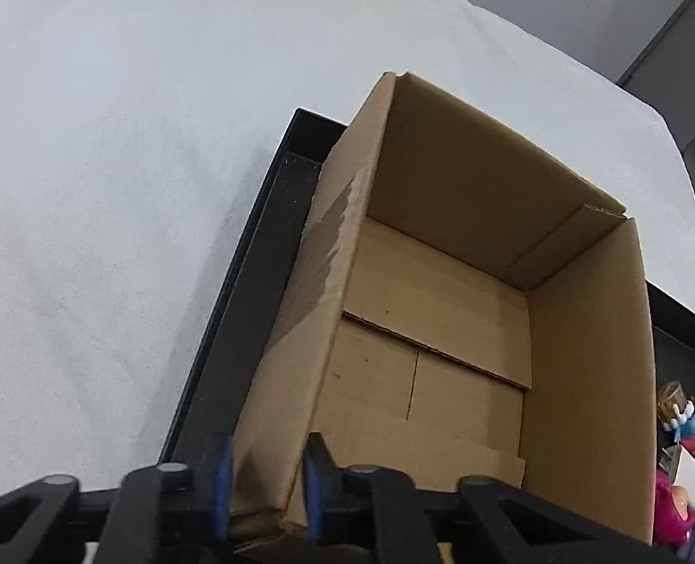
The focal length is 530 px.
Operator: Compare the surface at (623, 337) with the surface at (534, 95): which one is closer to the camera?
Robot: surface at (623, 337)
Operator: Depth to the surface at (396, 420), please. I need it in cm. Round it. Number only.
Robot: 22
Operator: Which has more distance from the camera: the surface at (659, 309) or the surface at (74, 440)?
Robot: surface at (659, 309)
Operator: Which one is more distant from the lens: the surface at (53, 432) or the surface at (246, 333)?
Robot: surface at (246, 333)
